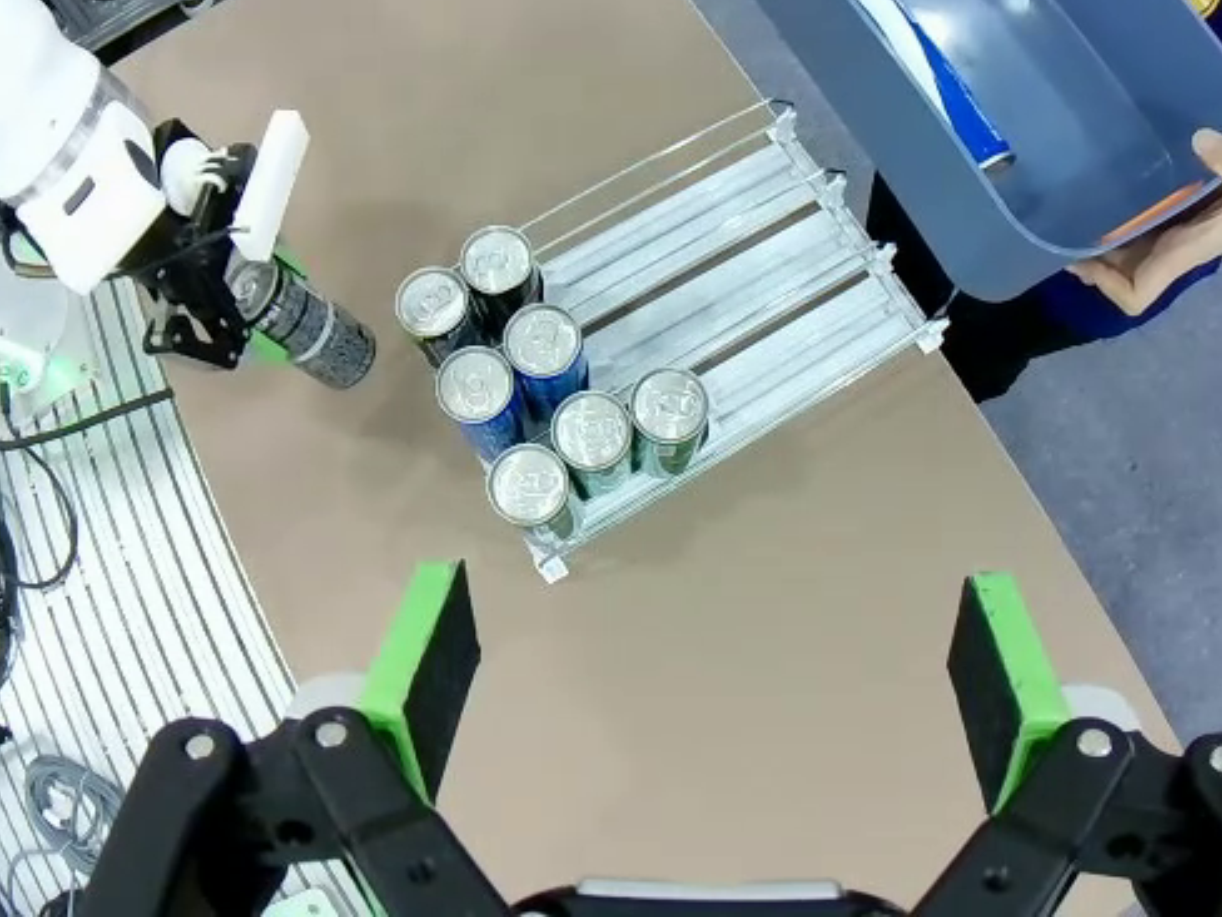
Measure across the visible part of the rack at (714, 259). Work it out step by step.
True size ≈ 26.1 cm
Opposite edges: (585, 191), (743, 447)
Size in the image = √((743 - 585)² + (447 - 191)²) = 301 px
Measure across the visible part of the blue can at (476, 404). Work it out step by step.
True size ≈ 4.7 cm
Opposite edges: (454, 420), (513, 378)
Size in the image = √((513 - 454)² + (420 - 378)²) = 72 px
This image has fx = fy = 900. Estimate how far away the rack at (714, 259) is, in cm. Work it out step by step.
Depth = focal length · true size / size in the image = 900 · 26.1 / 301 = 78.0 cm
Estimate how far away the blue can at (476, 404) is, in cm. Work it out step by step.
Depth = focal length · true size / size in the image = 900 · 4.7 / 72 = 58.8 cm
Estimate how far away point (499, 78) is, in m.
0.811
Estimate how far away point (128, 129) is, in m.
0.371
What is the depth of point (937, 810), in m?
0.630
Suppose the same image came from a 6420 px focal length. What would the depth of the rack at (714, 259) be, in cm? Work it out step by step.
Depth = focal length · true size / size in the image = 6420 · 26.1 / 301 = 556.7 cm
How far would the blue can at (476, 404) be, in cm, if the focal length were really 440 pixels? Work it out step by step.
Depth = focal length · true size / size in the image = 440 · 4.7 / 72 = 28.7 cm
